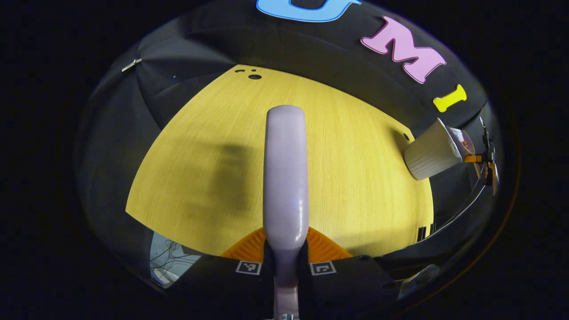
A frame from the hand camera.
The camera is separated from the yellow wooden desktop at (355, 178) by 0.33 meters.
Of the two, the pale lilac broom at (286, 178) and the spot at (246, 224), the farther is the spot at (246, 224).
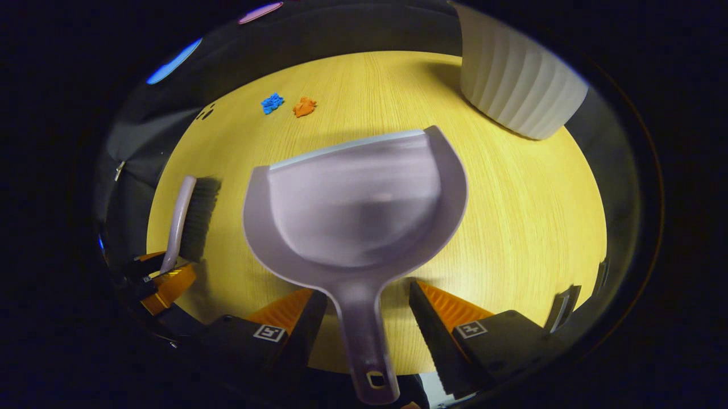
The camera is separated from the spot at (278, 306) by 0.10 meters.
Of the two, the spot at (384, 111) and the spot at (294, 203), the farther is the spot at (384, 111).
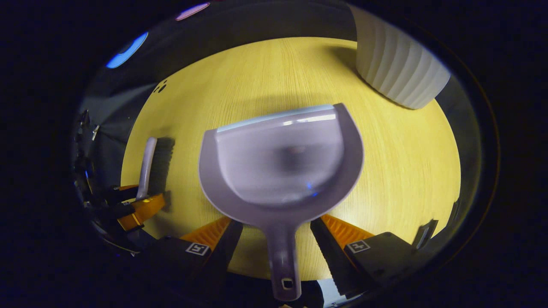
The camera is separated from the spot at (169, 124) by 0.23 meters.
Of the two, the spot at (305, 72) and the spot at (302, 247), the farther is the spot at (305, 72).
